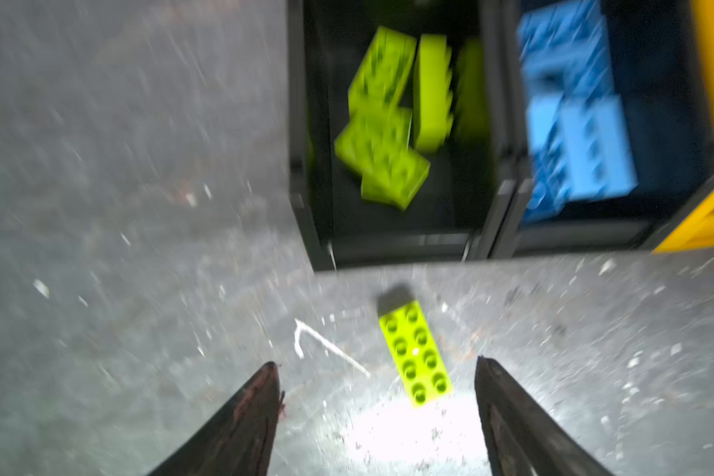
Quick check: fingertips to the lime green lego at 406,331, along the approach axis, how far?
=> 3.2 in
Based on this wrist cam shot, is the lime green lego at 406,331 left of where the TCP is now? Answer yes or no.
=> no
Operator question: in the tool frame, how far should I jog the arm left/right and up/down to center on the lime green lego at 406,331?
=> 0.8 in to the right, 2.4 in down
